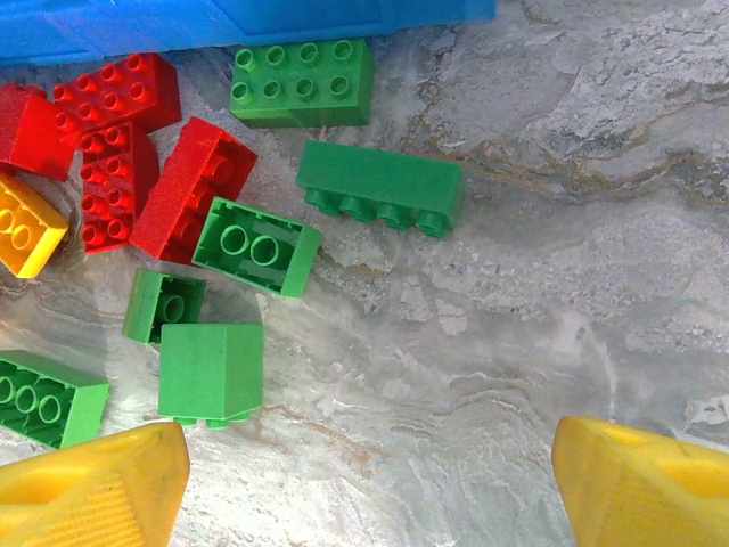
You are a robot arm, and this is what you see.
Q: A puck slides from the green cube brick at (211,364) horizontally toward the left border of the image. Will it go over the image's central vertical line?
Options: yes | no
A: no
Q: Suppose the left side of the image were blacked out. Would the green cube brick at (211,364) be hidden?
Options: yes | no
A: yes
